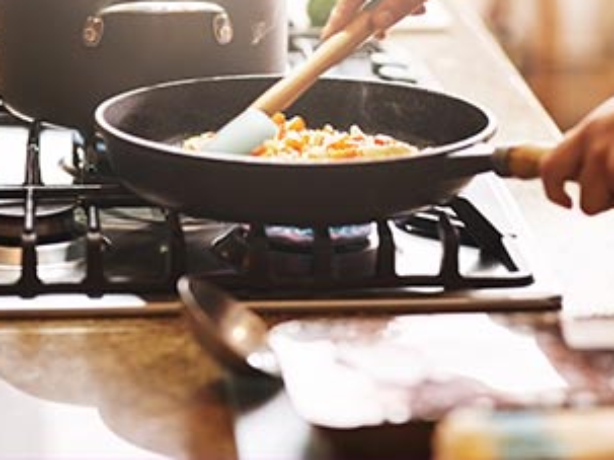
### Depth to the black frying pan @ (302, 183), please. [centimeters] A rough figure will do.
Roughly 176 cm.

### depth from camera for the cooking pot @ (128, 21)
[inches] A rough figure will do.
78 in.

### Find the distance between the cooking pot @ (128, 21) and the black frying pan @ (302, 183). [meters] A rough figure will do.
Somewhere around 0.28 m.

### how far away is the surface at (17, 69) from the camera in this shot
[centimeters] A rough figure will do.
About 204 cm from the camera.

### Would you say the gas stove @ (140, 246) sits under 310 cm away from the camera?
Yes

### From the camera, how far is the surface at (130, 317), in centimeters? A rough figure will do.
Estimated at 178 cm.

